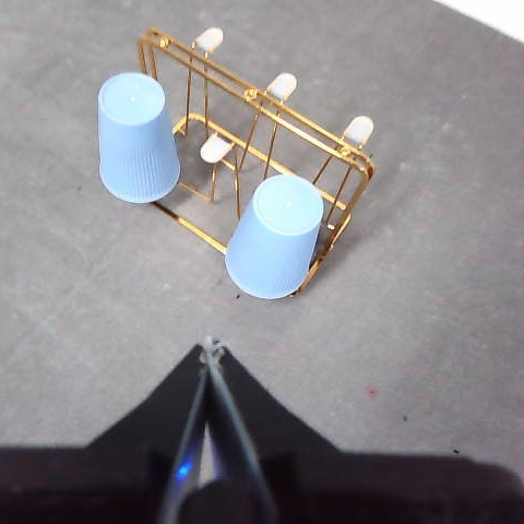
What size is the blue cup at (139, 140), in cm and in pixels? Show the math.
Physical span: about 12.0 cm
Edges: (138, 73), (140, 202)
Apparent span = sqrt((140 - 138)^2 + (202 - 73)^2) = 129 px
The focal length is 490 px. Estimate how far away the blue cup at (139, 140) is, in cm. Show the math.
Distance = focal length * physical span / apparent span = 490 * 12.0 / 129 = 45.6 cm
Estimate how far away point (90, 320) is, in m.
0.49
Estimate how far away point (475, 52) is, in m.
0.65
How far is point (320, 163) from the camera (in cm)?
57.6
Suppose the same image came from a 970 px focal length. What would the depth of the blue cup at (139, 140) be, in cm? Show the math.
Distance = focal length * physical span / apparent span = 970 * 12.0 / 129 = 90.2 cm
